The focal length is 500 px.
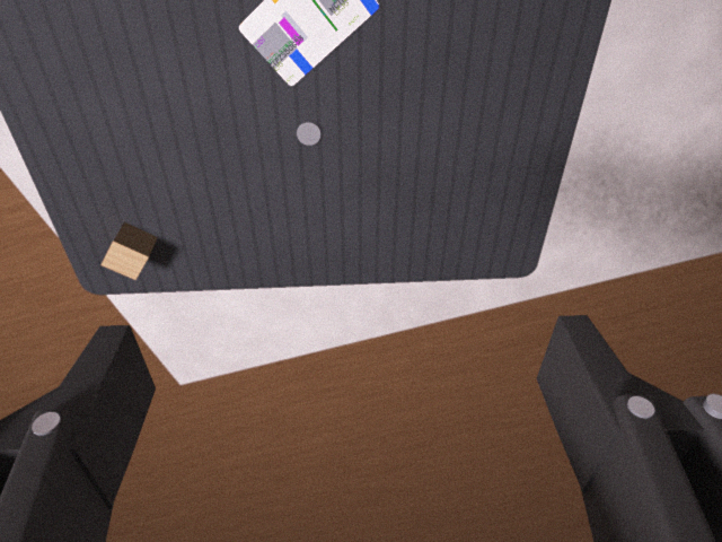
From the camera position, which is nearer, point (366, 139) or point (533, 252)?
point (366, 139)

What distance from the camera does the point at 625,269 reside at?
20.20 inches

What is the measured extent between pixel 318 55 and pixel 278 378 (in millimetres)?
1545

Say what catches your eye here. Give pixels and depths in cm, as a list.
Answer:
- coin [308,133]: 39.9 cm
- card [302,31]: 35.2 cm
- block [129,251]: 42.4 cm

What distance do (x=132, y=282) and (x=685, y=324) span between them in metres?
1.861

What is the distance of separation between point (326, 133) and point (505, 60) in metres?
0.148

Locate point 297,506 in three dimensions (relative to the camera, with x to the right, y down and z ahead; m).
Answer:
(-0.305, 1.124, 2.370)

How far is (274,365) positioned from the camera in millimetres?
1738

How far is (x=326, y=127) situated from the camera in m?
0.398

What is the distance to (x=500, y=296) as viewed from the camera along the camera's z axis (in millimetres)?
526

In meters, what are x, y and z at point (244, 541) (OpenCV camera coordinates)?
(-0.603, 1.396, 2.562)

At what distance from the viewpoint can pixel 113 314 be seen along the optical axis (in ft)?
5.072

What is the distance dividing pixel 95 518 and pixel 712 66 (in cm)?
48.4

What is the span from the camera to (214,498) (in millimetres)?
2276

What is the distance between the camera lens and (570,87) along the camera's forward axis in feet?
1.281

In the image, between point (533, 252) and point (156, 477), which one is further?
point (156, 477)

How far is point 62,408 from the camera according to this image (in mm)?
96

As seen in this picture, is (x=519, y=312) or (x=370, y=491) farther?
(x=370, y=491)
